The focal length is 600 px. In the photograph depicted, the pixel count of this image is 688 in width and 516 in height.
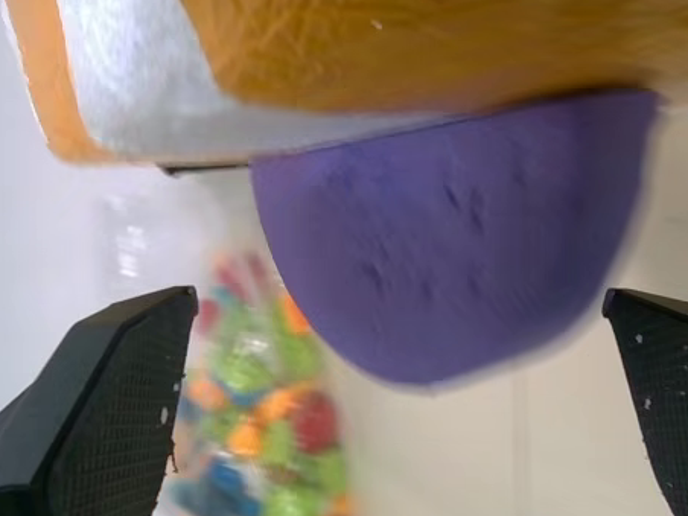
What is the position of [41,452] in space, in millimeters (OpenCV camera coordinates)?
(-30, 19, 59)

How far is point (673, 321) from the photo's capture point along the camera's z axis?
0.274 feet

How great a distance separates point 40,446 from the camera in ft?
0.195

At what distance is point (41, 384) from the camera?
67mm

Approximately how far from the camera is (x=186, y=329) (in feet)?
0.325

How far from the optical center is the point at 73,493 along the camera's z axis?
61 mm

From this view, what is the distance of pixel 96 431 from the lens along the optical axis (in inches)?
2.60

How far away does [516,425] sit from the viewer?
0.265m

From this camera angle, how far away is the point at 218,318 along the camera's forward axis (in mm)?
436

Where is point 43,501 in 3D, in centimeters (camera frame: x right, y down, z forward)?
(-2.9, 2.3, 5.7)

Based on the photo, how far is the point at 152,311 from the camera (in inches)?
3.37
